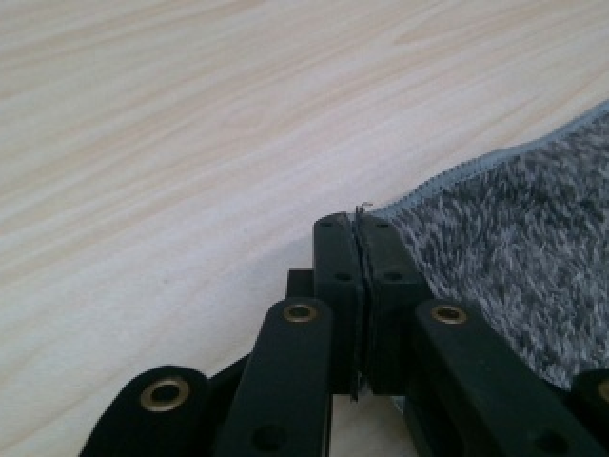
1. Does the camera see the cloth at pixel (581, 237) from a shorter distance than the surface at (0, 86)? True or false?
True
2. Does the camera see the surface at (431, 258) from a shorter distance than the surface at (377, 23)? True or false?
True
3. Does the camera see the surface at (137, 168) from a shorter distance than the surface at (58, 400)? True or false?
False
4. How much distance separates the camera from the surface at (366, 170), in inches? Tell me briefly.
The surface at (366, 170) sits about 6.1 inches away.
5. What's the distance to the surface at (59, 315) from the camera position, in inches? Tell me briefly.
5.3 inches or so.
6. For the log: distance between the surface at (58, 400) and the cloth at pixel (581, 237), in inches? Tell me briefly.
roughly 6.6 inches
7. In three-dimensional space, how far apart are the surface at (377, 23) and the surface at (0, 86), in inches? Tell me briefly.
They're about 6.5 inches apart.
